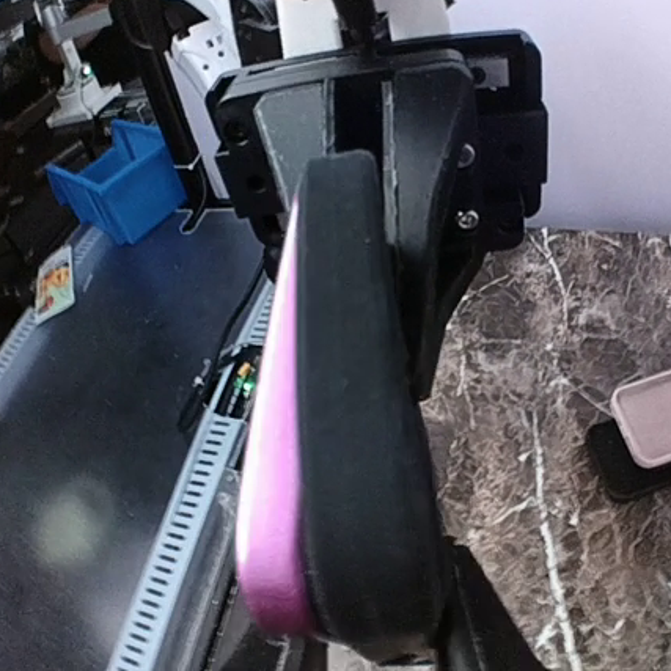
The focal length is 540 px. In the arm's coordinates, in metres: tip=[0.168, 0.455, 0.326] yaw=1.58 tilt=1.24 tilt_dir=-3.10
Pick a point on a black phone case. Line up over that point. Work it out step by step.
Black phone case: pixel (626, 481)
Going straight down, the gripper lands at: (381, 569)
Offset right in the picture ≈ 0.167 m
Offset up in the picture ≈ 0.142 m
Picture right, in the arm's axes = (cos(yaw), sin(yaw)) = (cos(1.58), sin(1.58)) = (-0.009, 1.000)
Picture up, in the arm's axes = (-sin(yaw), cos(yaw)) = (-1.000, -0.009)
Move = offset right × picture right + offset up × picture up = 0.167 × (-0.009, 1.000) + 0.142 × (-1.000, -0.009) = (-0.144, 0.166) m
New position = tip + move = (0.168, 0.455) + (-0.144, 0.166) = (0.024, 0.621) m
Distance to move = √((-0.144)² + 0.166²) = 0.220 m
Lined up to begin with (within 0.02 m)? 0.220 ≥ 0.02, so no
